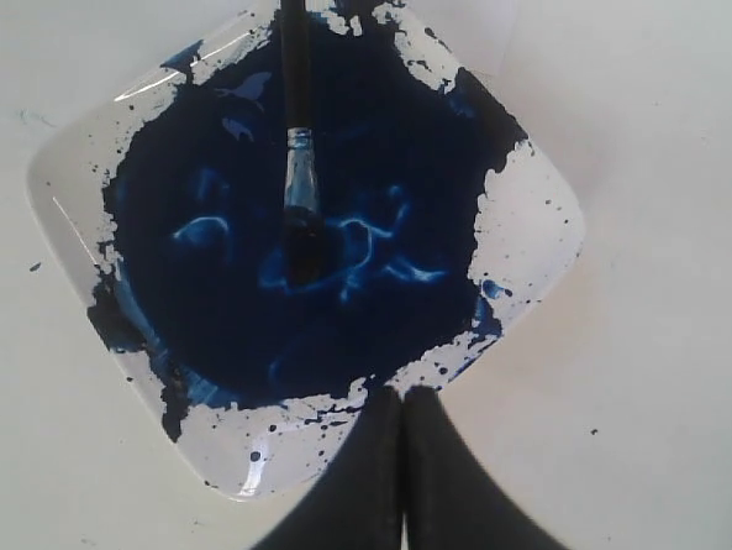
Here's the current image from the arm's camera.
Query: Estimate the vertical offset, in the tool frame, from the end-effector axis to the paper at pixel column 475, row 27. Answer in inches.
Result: 3.1 in up
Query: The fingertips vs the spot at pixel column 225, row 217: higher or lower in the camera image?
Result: lower
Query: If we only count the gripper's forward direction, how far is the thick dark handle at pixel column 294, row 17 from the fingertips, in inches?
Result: ~11.4 in
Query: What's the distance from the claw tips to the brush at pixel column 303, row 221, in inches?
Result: ~9.0 in
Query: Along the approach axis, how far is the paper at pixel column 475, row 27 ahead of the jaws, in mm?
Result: ~298 mm
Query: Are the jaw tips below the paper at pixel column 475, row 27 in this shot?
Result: yes
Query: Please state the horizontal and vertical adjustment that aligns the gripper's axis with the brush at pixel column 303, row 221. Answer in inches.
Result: 2.0 in left and 0.8 in down
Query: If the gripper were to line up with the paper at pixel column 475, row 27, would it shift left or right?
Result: right
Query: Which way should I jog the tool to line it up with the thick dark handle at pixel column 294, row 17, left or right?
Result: left
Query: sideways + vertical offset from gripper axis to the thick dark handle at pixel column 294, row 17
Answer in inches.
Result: 2.4 in left and 3.3 in up
